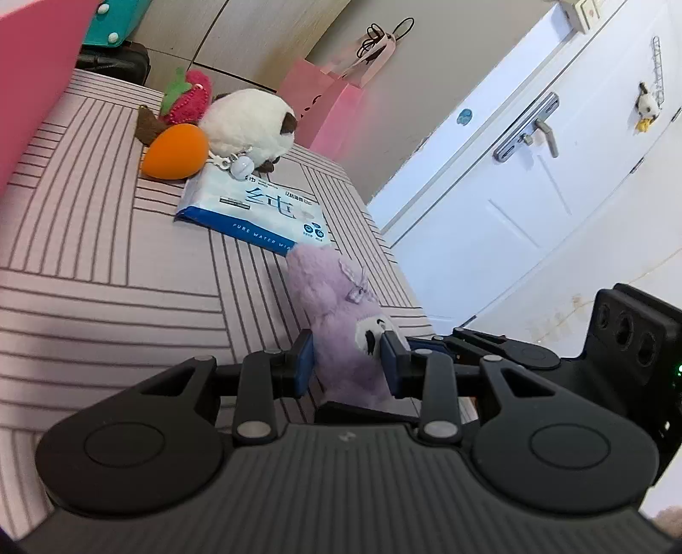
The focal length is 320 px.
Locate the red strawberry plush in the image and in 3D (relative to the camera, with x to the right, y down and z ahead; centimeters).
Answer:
(188, 100), at (-12.7, -13.2, 21.1)

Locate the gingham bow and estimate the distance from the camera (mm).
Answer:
(359, 292), 167 mm

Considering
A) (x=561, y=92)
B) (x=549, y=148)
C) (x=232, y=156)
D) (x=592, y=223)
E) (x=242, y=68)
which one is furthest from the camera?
(x=592, y=223)

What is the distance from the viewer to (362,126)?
0.689m

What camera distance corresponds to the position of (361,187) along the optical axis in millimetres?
669

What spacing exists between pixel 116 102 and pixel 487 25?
0.658 m

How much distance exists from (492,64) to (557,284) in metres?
1.041

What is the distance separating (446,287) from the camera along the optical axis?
1.046m

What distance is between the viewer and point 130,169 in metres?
0.182

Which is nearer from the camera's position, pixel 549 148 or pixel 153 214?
pixel 153 214

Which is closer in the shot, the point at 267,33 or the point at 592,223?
the point at 267,33

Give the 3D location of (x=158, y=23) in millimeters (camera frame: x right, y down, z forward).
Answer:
(-532, -685, 590)

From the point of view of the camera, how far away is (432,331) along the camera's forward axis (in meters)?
0.303

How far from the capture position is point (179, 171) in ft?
0.643

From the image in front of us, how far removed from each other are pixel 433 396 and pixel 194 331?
12.4cm

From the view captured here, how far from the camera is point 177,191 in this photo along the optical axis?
0.203m

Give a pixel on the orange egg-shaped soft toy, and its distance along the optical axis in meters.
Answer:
(176,147), 0.187 meters

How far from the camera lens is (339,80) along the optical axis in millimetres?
652

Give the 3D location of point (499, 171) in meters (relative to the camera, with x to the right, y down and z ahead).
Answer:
(0.370, -0.218, 0.674)

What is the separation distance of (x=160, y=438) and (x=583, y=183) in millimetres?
1187

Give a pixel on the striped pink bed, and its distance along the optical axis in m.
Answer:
(107, 256), 0.135 m
